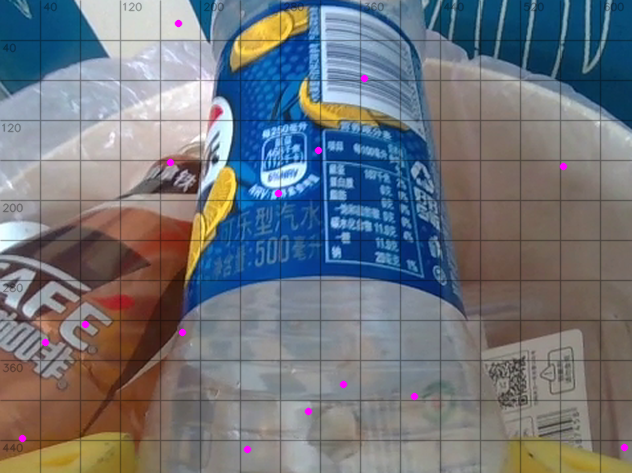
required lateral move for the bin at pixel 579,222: Right
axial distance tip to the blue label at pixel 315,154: 0.027 m
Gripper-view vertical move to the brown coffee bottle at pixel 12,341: Up
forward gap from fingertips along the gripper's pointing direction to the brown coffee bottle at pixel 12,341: 0.015 m
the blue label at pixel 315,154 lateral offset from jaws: Left by 0.001 m
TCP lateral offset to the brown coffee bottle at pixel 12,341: Left by 0.061 m
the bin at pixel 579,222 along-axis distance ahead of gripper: 0.084 m
